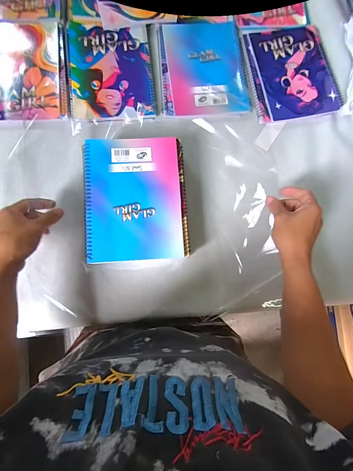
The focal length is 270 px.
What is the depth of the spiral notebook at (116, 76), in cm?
50.0
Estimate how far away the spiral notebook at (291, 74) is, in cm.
52.9
